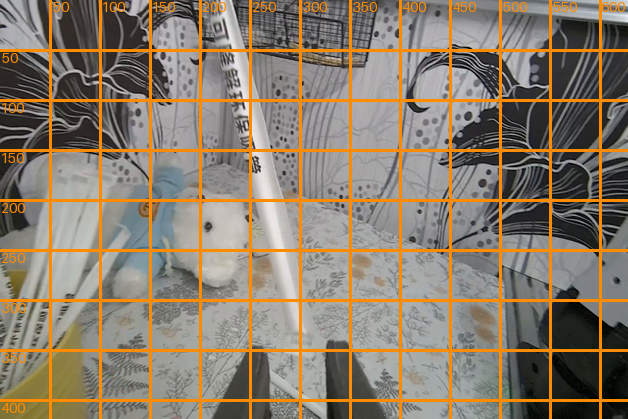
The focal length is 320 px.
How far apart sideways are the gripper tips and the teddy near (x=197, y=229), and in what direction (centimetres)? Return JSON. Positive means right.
{"right_cm": -13.5}
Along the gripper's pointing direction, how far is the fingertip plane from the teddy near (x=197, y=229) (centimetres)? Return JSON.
{"answer_cm": 30.7}
